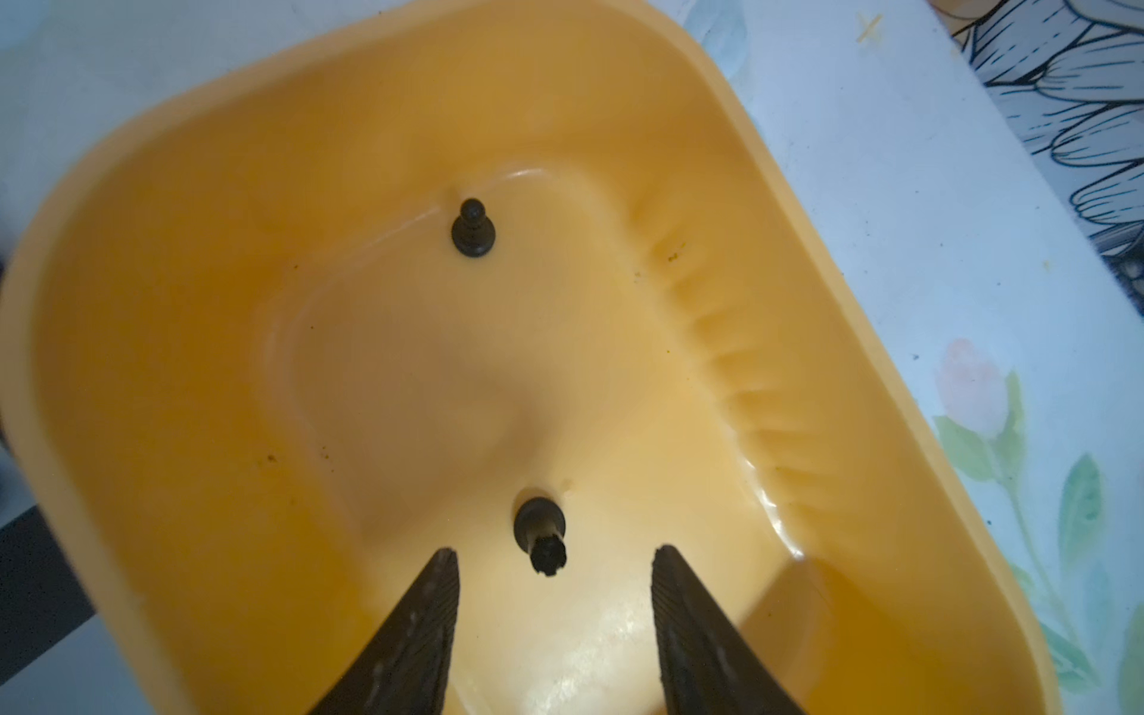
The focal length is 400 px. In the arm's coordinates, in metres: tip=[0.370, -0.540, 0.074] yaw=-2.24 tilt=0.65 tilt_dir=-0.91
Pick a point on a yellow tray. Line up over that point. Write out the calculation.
Yellow tray: at (295, 395)
Going straight down, the gripper lands at: (539, 543)
Offset right in the picture ~ -0.078 m
Offset up in the picture ~ 0.040 m
Picture right, in the arm's axes = (cos(yaw), sin(yaw)) = (cos(-2.24), sin(-2.24)) = (-0.620, -0.784)
Picture up, in the arm's axes = (-sin(yaw), cos(yaw)) = (0.784, -0.620)
Move = offset right * picture right + offset up * picture up = -0.078 * (-0.620, -0.784) + 0.040 * (0.784, -0.620) = (0.080, 0.036) m
New position = tip + move = (0.370, -0.540) + (0.080, 0.036) = (0.450, -0.504) m
Length of the move = sqrt(0.080**2 + 0.036**2) = 0.088 m
Lined up before moving (within 0.02 m)? 0.088 >= 0.02, so no
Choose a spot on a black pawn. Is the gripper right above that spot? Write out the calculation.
Black pawn: at (474, 234)
Going straight down, the gripper lands at: (539, 543)
Offset right in the picture ~ -0.022 m
Offset up in the picture ~ 0.094 m
Picture right, in the arm's axes = (cos(yaw), sin(yaw)) = (cos(-2.24), sin(-2.24)) = (-0.620, -0.784)
Picture up, in the arm's axes = (-sin(yaw), cos(yaw)) = (0.784, -0.620)
Move = offset right * picture right + offset up * picture up = -0.022 * (-0.620, -0.784) + 0.094 * (0.784, -0.620) = (0.087, -0.041) m
New position = tip + move = (0.370, -0.540) + (0.087, -0.041) = (0.457, -0.581) m
Length of the move = sqrt(0.087**2 + (-0.041)**2) = 0.096 m
Lined up (within 0.02 m)? 0.096 >= 0.02, so no
